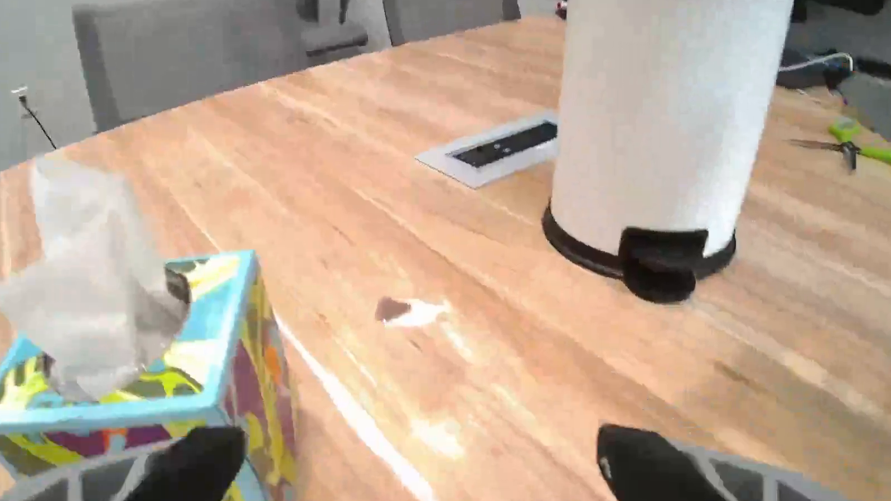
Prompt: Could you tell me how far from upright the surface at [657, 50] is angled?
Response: 0 deg

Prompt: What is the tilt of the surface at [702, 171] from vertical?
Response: 1 deg

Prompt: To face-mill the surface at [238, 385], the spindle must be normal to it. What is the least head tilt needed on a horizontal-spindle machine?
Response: 3 deg

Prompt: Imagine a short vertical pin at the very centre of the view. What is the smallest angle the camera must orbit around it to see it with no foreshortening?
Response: 34 deg

